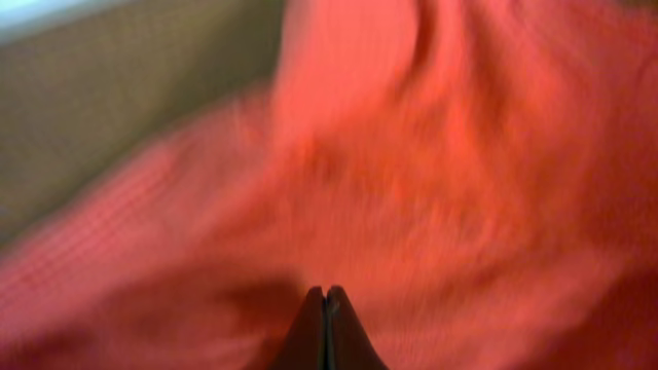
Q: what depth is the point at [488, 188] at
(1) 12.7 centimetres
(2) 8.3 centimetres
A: 1
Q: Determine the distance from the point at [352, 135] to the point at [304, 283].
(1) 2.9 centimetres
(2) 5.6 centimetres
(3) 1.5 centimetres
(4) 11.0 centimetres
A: 2
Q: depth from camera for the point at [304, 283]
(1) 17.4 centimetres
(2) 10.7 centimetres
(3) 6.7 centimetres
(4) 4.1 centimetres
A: 2
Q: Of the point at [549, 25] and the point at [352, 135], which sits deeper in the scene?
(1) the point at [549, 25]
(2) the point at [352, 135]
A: 1
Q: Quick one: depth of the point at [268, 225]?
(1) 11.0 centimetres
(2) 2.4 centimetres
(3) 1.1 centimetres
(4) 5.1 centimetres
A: 1
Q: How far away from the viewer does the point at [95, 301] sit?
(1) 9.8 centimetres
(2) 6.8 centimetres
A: 1
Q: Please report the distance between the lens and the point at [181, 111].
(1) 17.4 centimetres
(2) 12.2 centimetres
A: 2
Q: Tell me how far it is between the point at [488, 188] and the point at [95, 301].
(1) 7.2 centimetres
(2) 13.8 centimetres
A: 2
